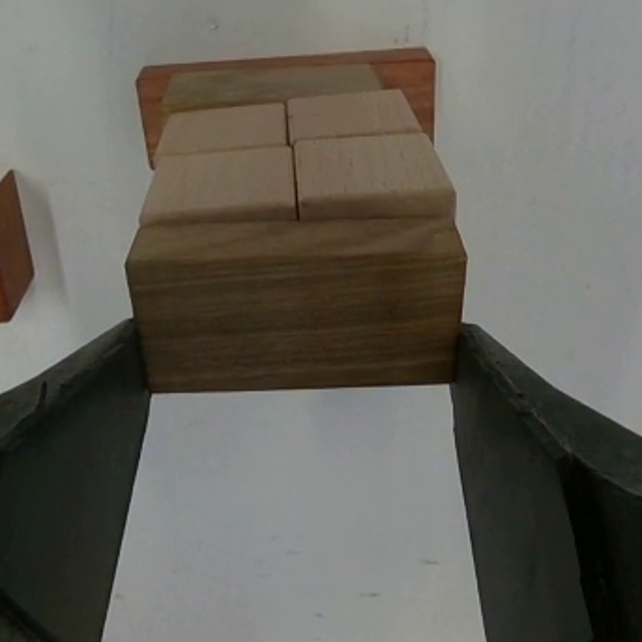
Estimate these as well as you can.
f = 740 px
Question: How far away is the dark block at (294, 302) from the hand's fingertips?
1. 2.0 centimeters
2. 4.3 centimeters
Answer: 1

